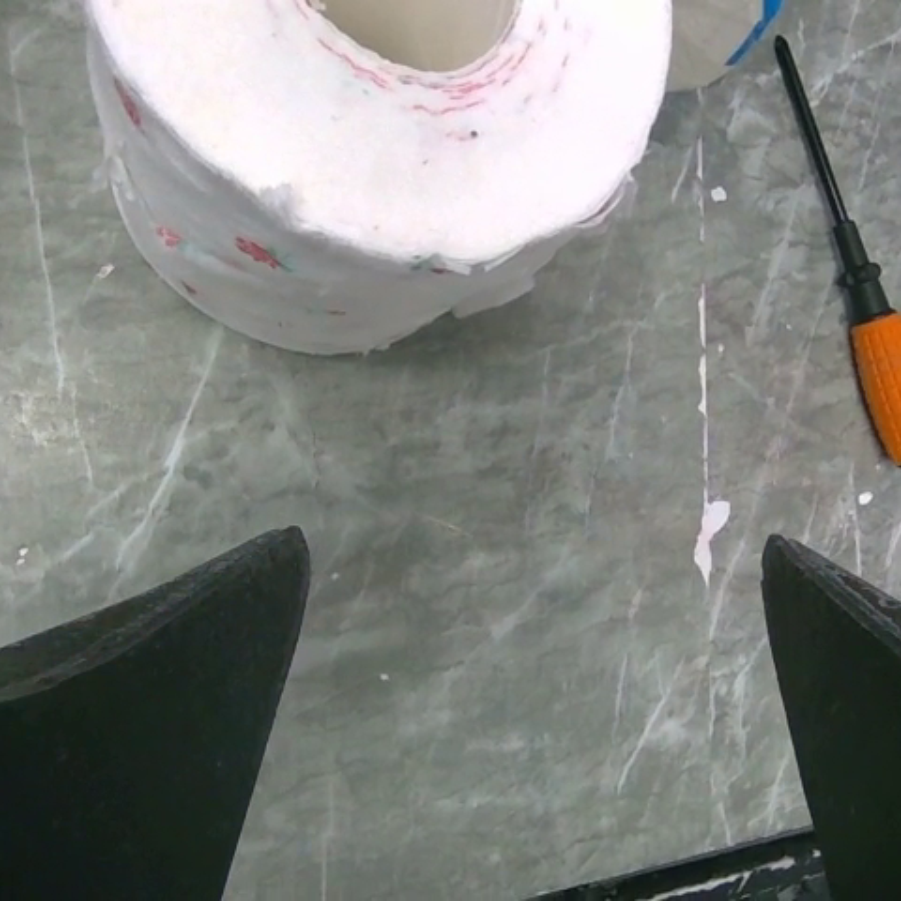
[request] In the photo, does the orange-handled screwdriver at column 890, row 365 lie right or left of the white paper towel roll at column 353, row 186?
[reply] right
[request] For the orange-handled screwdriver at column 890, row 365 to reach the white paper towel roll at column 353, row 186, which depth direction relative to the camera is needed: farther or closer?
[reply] closer
